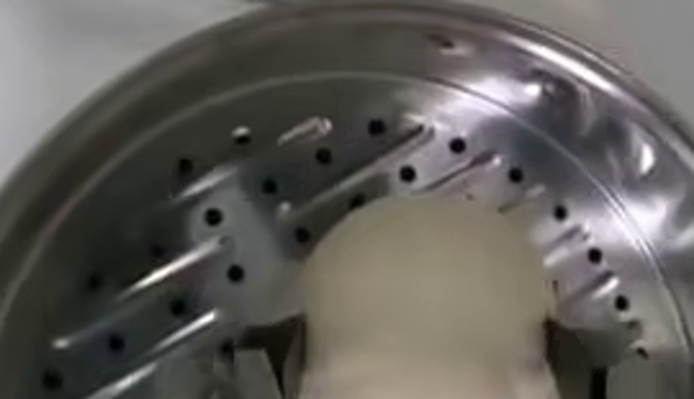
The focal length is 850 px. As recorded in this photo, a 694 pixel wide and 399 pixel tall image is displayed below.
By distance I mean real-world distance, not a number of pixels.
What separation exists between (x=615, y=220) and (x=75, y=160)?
0.20 meters

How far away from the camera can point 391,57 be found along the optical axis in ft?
1.03

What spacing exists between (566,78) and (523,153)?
4.0 centimetres

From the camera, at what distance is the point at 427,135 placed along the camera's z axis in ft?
1.10

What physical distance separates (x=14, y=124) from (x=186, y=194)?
0.19m

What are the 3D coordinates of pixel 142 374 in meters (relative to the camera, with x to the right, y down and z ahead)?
(-0.073, 0.063, 0.312)

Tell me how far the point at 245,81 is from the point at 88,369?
0.12m

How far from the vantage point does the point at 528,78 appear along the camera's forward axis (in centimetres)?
30.8

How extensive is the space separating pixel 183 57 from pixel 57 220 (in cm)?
6.9

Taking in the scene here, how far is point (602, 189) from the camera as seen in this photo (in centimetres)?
32.5

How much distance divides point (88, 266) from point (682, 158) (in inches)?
8.45

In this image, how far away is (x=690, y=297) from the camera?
31.6cm

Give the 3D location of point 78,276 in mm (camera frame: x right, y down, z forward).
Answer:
(-95, 27, 306)

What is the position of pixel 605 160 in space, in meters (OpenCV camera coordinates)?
(0.098, -0.015, 0.317)

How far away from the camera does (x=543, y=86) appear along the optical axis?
12.14 inches

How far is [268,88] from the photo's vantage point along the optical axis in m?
0.32

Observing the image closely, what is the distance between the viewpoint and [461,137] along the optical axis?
0.34 metres

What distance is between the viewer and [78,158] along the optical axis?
0.28 metres
